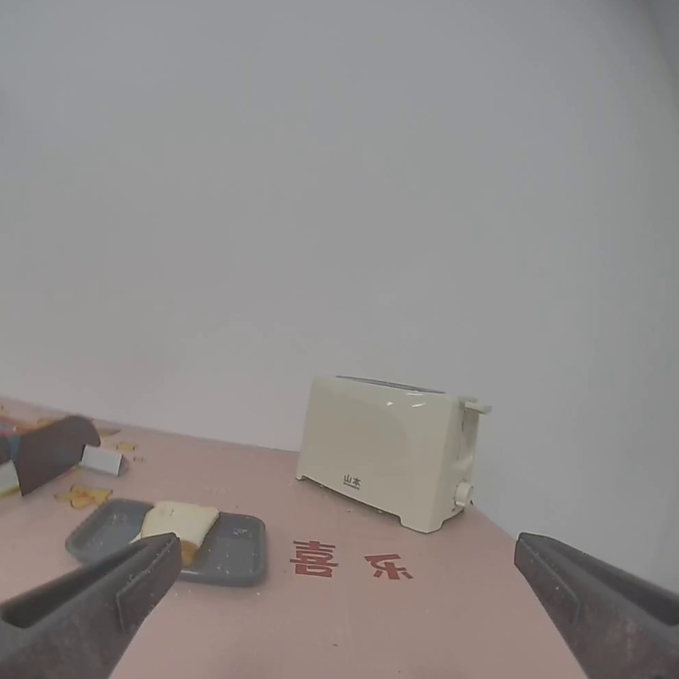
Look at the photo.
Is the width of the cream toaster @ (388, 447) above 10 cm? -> yep
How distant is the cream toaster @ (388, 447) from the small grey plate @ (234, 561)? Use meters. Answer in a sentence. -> The actual distance between the small grey plate @ (234, 561) and the cream toaster @ (388, 447) is close to 0.218 m.
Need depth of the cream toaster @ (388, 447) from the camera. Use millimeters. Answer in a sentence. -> Along the camera's viewing axis, the cream toaster @ (388, 447) is 419 mm out.
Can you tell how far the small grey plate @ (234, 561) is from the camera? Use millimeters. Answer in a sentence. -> From the lens, the small grey plate @ (234, 561) is about 268 mm away.
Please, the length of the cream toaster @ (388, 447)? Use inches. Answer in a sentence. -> The longest visible dimension of the cream toaster @ (388, 447) is 9.3 in.
